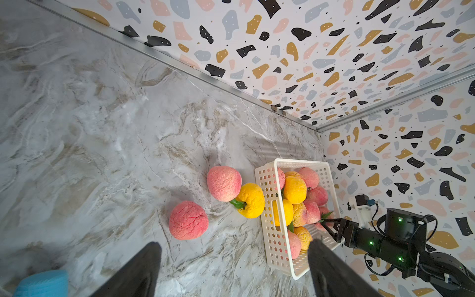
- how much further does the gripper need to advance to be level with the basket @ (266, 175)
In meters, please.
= 0.297
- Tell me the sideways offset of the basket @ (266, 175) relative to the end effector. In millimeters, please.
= 82 to the right
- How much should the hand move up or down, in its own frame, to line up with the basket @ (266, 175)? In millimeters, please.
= 152 down
